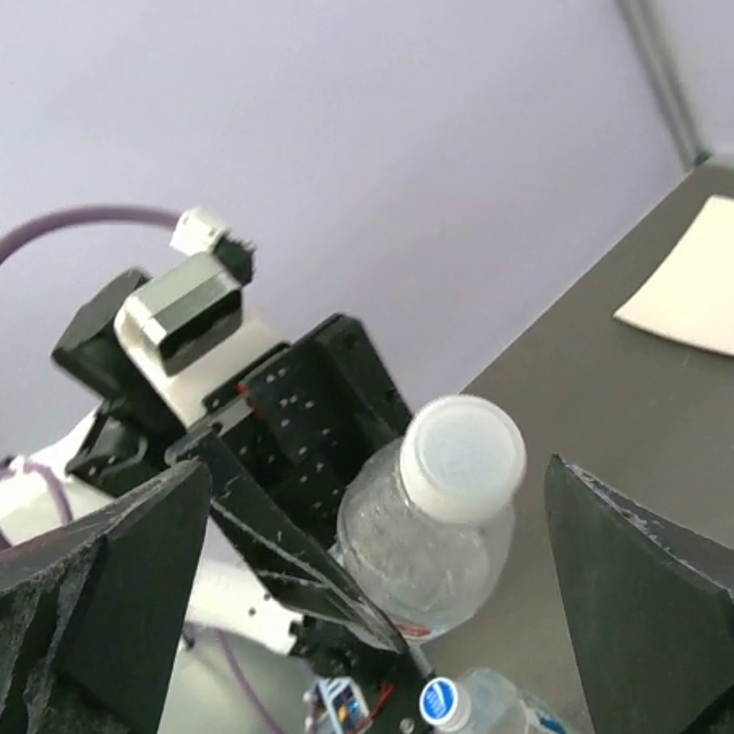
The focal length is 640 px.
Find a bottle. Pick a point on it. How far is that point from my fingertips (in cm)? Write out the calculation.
Where the fingertips would meet: pixel (377, 472), depth ≈ 14.9 cm
Bottle: pixel (435, 543), depth ≈ 22.4 cm
Ahead = object depth − fingertip depth = 22.4 − 14.9 = 7.5 cm
Right of the fingertips ≈ 1.8 cm
Down from the fingertips ≈ 3.5 cm
Straight-line distance = √(ahead² + right² + down²) = √(7.5² + 1.8² + 3.5²) = 8.5 cm
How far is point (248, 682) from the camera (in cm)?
80.7
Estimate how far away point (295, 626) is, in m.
0.599
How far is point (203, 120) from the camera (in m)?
0.675
